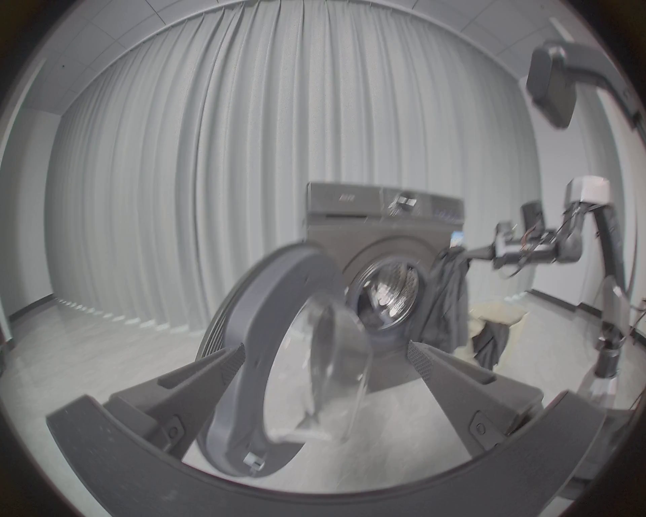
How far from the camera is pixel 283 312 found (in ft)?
0.673

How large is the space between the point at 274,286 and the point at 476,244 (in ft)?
5.328

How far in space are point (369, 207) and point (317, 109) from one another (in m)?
0.866

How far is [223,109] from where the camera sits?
780 mm

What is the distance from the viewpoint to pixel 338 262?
1.675ft

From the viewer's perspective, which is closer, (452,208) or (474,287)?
(452,208)

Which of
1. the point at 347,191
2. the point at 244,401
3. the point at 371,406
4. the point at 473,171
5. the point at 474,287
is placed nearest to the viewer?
the point at 244,401

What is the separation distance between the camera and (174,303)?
0.977 meters

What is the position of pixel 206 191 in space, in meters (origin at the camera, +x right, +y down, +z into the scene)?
(-0.687, -0.389, 0.877)

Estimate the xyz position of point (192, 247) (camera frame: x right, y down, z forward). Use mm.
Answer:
(-799, -61, 920)

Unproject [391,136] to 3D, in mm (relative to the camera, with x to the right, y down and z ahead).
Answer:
(426, -753, 907)

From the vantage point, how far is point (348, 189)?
47.4cm

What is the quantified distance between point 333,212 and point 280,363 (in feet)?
1.255

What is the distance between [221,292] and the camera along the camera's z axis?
1.014 m

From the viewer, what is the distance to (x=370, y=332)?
627 millimetres

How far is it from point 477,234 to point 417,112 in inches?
40.55

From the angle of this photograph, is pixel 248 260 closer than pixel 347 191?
No

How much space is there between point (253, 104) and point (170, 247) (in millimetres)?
1031

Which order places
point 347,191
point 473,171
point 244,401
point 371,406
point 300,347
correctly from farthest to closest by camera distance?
point 473,171 → point 371,406 → point 347,191 → point 300,347 → point 244,401

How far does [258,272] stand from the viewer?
0.639 ft

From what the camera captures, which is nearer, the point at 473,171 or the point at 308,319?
the point at 308,319

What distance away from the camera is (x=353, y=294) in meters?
0.543

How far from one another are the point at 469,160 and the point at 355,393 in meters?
1.623
